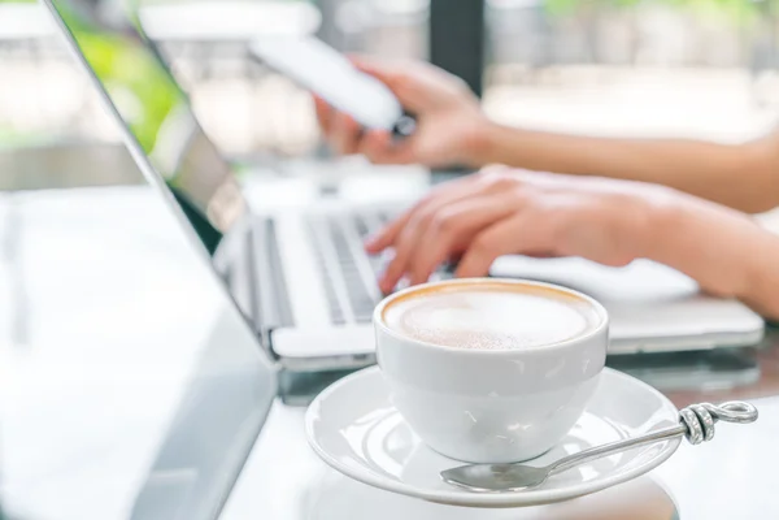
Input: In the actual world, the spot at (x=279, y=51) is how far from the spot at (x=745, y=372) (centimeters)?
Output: About 42.1 cm
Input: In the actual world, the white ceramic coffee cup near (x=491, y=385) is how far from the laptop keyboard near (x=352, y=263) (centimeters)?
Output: About 27.4 cm
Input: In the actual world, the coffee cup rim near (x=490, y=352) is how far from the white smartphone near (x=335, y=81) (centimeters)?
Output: About 45.7 cm
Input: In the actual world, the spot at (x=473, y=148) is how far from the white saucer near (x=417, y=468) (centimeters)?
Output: About 55.9 cm
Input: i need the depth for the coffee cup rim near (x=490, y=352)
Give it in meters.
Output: About 0.506 m
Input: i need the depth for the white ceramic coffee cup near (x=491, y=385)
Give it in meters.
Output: About 0.510 m
